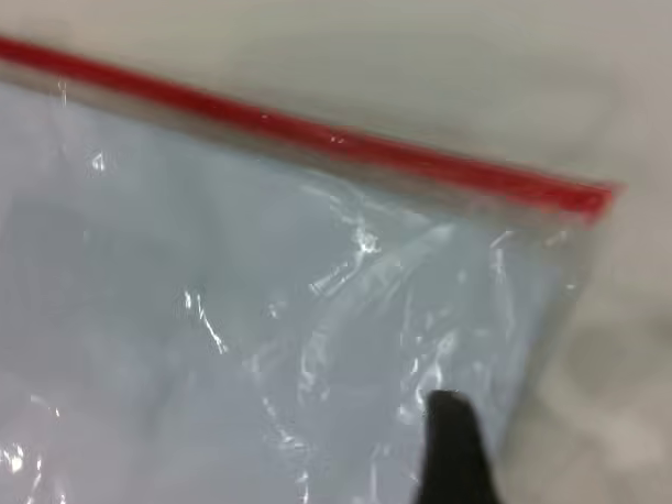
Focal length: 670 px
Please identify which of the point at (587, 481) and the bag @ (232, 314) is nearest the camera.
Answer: the point at (587, 481)
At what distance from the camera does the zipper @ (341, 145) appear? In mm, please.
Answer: 244 millimetres
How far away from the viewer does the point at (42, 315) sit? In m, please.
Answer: 0.266 metres
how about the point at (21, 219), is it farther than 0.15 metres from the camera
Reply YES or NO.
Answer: YES
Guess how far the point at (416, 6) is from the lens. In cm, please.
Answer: 24.3 centimetres
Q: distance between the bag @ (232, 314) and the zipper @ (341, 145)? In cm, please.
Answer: 7.4 centimetres
